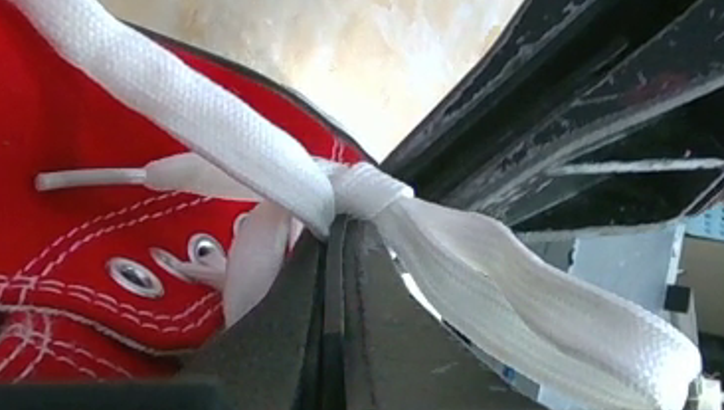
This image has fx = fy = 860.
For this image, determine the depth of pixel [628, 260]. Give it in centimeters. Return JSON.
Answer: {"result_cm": 73.3}
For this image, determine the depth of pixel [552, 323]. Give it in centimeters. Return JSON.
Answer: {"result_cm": 13.0}
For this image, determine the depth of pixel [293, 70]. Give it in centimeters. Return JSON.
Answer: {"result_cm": 24.5}
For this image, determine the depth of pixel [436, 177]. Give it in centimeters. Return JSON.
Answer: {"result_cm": 17.4}
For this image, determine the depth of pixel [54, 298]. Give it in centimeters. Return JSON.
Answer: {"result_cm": 12.6}
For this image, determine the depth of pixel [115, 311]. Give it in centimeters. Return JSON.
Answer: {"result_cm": 13.4}
